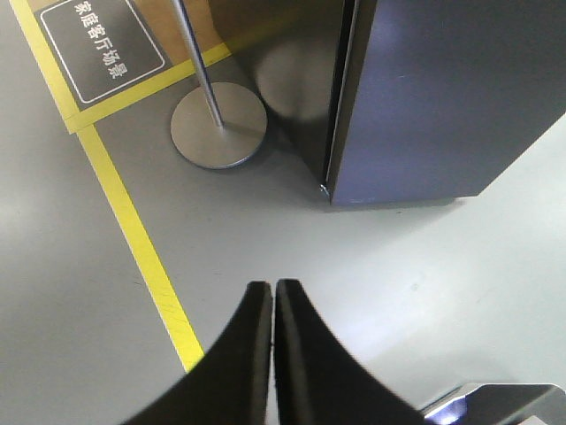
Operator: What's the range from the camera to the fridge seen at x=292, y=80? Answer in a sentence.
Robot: Seen from the camera, the fridge seen at x=292, y=80 lies at a depth of 35.4 inches.
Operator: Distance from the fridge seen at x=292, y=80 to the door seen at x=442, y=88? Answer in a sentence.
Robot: The door seen at x=442, y=88 and the fridge seen at x=292, y=80 are 12.7 inches apart.
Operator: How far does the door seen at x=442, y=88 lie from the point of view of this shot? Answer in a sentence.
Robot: Looking through the camera, the door seen at x=442, y=88 is about 26.6 inches away.
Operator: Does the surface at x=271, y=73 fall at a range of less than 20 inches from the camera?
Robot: No.
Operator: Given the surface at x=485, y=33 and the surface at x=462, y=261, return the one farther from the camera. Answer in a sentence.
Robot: Looking at the surface at x=485, y=33 and the surface at x=462, y=261, the one further back is the surface at x=462, y=261.
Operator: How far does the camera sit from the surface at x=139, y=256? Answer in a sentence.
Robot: The distance between the lens and the surface at x=139, y=256 is 44.8 inches.
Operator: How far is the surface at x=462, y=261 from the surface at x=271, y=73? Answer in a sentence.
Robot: The 3D distance between the surface at x=462, y=261 and the surface at x=271, y=73 comes to 25.2 inches.
